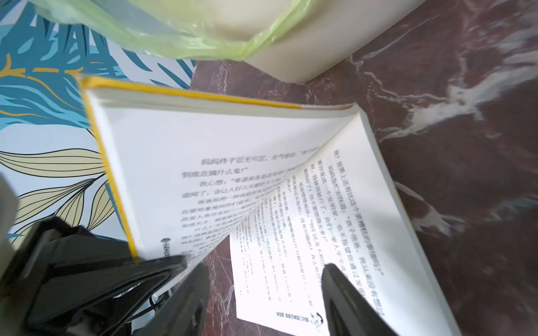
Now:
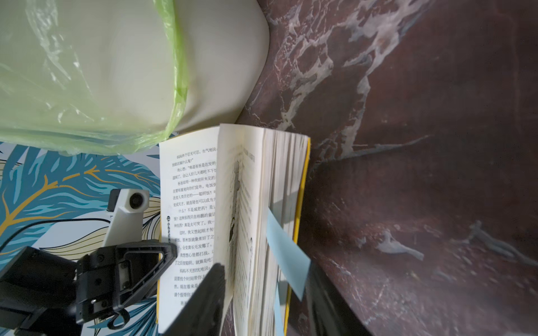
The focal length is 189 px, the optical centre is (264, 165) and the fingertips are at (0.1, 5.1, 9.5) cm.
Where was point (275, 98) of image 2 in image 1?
[439, 58]
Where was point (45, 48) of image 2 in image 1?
out of view
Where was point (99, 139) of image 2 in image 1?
[114, 7]
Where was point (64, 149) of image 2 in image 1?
[48, 5]
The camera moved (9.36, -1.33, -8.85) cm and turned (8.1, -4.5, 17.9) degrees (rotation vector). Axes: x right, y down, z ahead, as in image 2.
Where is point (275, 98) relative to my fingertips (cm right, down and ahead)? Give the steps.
Match in image 1: (439, 58)
Lens distortion: small
Corrected for the turn = (439, 58) rotated by (-8.1, 4.5, -17.9) degrees = (413, 36)
Parallax in x = 413 - 275 = 138 px
Pixels from centre = 413 - 264 = 149 px
Depth = (focal length * move right - pixels from centre * move ahead) / parallax = (189 * 9.36 - 149 * (-8.85)) / 138 = (1769.04 - (-1318.65)) / 138 = 3087.69 / 138 = 22.4 cm
Right of the camera ≈ 1.3 cm
Down from the camera ≈ -7.4 cm
Offset = (right, down, depth) - fingertips = (1.3, -7.4, 22.4) - (0.1, 5.1, 9.5) = (1.2, -12.5, 12.9) cm
Is that point where the fingertips would close? no
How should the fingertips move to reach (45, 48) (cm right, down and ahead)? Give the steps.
Match in image 1: out of view, so can't triangulate
Depth by eye ≈ 12.9 cm
Right of the camera ≈ -15.0 cm
Down from the camera ≈ -7.4 cm
Offset = (right, down, depth) - fingertips = (-15.0, -7.4, 12.9) - (0.1, 5.1, 9.5) = (-15.1, -12.5, 3.4) cm
Is that point where the fingertips would close? no
